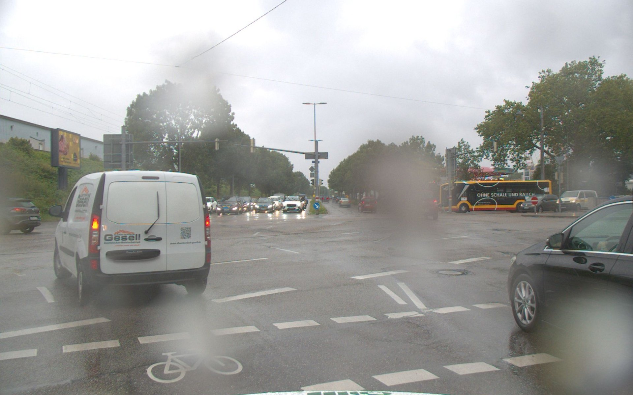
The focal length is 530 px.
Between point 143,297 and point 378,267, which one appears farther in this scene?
point 378,267

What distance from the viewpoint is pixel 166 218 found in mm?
6935

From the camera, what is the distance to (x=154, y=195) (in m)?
6.89

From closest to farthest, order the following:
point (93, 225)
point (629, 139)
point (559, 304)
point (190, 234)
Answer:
1. point (559, 304)
2. point (93, 225)
3. point (190, 234)
4. point (629, 139)

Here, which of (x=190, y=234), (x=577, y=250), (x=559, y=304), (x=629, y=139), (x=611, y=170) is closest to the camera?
(x=577, y=250)

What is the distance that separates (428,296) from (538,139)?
7224 cm

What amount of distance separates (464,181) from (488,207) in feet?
11.9

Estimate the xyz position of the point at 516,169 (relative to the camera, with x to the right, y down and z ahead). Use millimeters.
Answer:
(23544, -2899, 64206)

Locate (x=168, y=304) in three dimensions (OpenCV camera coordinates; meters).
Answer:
(-1.96, 1.35, 6.81)

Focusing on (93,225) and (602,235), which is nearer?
(602,235)

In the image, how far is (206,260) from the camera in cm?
727

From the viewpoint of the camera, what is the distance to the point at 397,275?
10054mm

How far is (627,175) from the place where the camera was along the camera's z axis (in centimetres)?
7276

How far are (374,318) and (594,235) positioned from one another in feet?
8.91

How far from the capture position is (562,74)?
6773cm

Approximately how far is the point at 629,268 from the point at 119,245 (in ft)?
18.2

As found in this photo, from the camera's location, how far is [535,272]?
233 inches

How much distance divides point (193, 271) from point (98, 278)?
3.91 feet

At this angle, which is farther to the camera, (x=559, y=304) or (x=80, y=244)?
(x=80, y=244)

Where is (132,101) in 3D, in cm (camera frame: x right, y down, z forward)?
(-1974, -923, 5549)

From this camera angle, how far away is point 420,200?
1055 inches

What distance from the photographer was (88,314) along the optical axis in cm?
648

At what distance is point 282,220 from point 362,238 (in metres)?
9.81
